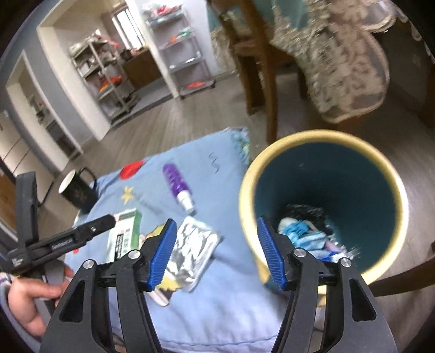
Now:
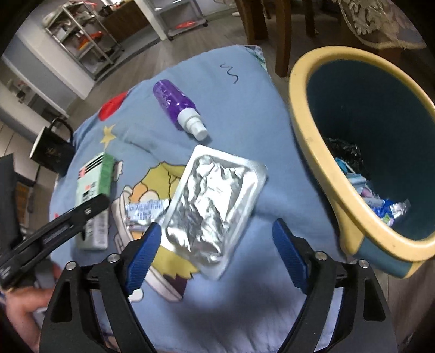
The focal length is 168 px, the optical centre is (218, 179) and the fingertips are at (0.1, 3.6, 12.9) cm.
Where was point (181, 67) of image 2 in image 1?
[184, 149]
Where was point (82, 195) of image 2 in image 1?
[117, 235]
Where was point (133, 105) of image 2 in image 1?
[147, 174]
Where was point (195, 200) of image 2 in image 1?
[182, 247]
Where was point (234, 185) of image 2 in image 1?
[203, 241]
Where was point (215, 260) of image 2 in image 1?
[189, 281]
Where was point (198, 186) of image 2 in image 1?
[184, 239]
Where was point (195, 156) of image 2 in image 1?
[185, 223]
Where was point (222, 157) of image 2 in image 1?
[199, 225]
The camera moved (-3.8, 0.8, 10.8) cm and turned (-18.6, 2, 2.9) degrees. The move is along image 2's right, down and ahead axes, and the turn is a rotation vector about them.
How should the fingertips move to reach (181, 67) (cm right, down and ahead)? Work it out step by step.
Same point in image 1: (184, 149)
Lens distortion: too large to triangulate
Depth by eye ~ 24.2 cm
Right of the camera ~ -6.5 cm
Down from the camera ~ -19.7 cm
From the fingertips = (right, down, depth) - fingertips = (-6.5, -19.7, 24.2) - (0.1, 3.6, 12.9) = (-6.6, -23.3, 11.3) cm
Between the fingers? no
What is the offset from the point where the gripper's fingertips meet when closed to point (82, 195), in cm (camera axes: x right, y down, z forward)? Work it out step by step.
Same point in image 1: (117, 235)
Lens distortion: too large to triangulate
Depth by eye ~ 17.1 cm
Right of the camera ~ -18.3 cm
Down from the camera ~ 2.1 cm
From the fingertips = (right, down, depth) - fingertips = (-18.3, 2.1, 17.1) - (0.1, 3.6, 12.9) = (-18.4, -1.5, 4.2) cm
Between the fingers? no
